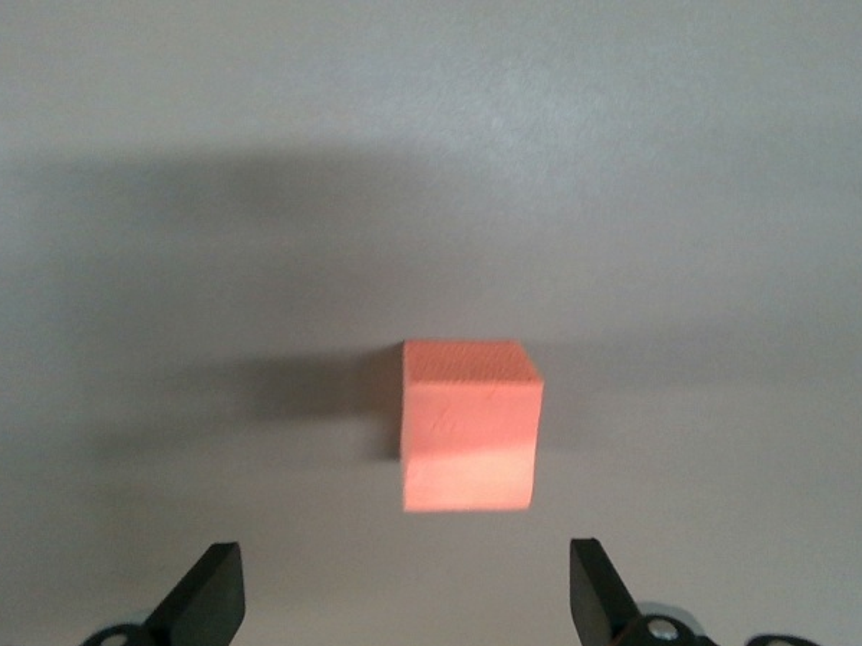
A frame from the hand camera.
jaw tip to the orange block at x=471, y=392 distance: 3.3 in.
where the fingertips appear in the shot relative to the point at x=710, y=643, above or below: Above.
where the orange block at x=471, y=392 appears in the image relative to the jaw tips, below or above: Above.
